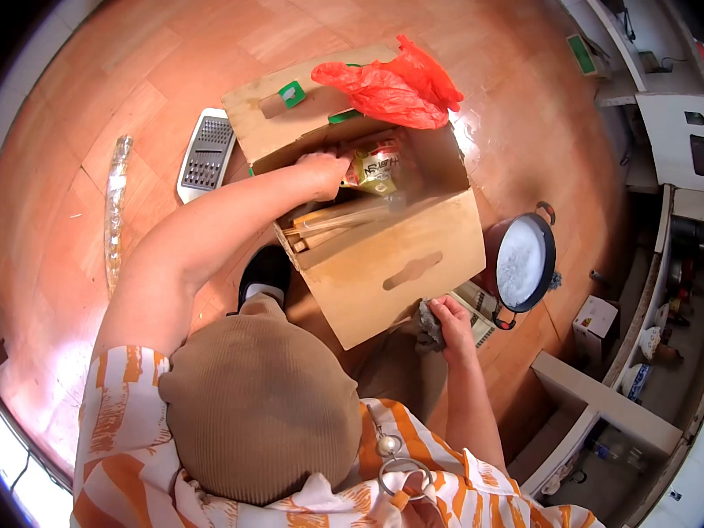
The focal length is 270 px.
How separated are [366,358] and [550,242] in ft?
1.872

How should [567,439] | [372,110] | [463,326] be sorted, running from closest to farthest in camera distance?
1. [372,110]
2. [463,326]
3. [567,439]

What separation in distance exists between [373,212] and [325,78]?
260mm

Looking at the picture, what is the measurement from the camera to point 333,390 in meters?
0.146

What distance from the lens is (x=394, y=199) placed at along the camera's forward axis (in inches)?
19.09

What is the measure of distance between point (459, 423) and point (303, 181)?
39.2 centimetres

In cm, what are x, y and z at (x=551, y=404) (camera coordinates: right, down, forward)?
(89.5, 62.1, 84.4)

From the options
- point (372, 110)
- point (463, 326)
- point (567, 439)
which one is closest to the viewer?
point (372, 110)

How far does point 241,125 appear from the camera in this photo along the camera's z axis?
332mm

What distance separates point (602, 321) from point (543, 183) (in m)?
0.641

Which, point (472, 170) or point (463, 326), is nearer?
point (463, 326)

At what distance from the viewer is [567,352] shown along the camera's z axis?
845 mm

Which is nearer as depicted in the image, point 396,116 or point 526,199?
point 396,116

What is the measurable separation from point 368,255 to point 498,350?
0.604m

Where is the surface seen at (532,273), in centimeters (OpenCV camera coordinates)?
(48.5, 1.9, 61.2)

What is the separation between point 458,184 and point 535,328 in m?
0.656

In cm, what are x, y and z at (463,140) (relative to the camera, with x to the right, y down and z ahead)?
(26.5, -30.6, 57.0)

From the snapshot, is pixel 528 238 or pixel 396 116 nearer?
pixel 396 116

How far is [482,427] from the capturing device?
309 millimetres

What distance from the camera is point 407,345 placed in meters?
0.476

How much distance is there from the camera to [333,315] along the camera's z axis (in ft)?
1.299

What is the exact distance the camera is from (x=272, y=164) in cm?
35.9

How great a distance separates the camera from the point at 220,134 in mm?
426
